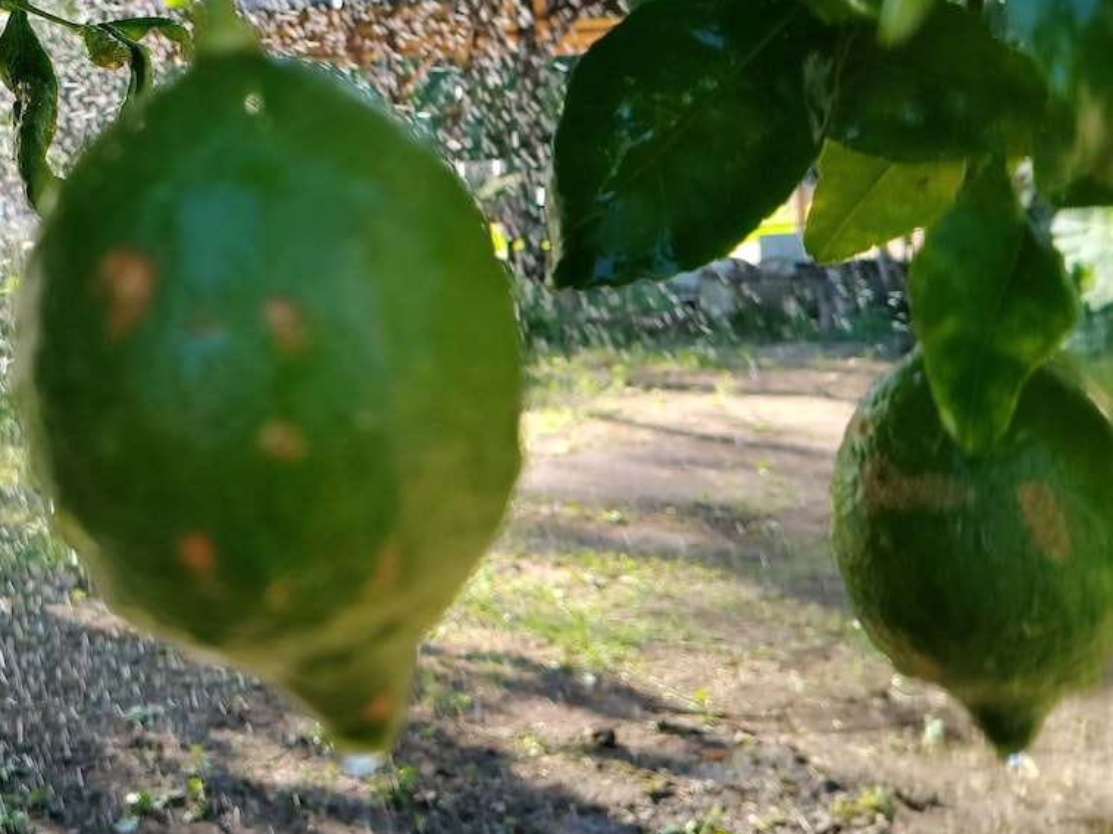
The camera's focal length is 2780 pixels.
The real-world distance between point x=412, y=449 and the green lemon at x=272, y=380 is approximately 2.2 centimeters.
Measured from the camera, the green lemon at x=272, y=380 is 35.6 centimeters away.
Point x=412, y=449 is at a depth of 36.4 centimeters.
Along the camera's viewing axis, point x=363, y=702 is 38.6 centimeters out.
Seen from the camera, point x=399, y=241 lies at a depth of 36.4 centimeters.
From where the picture was taken, point x=318, y=237 is about 35.8 centimeters away.
Measured in 3D, the distance from point x=318, y=237 to point x=363, y=702 is 7.1 centimeters.
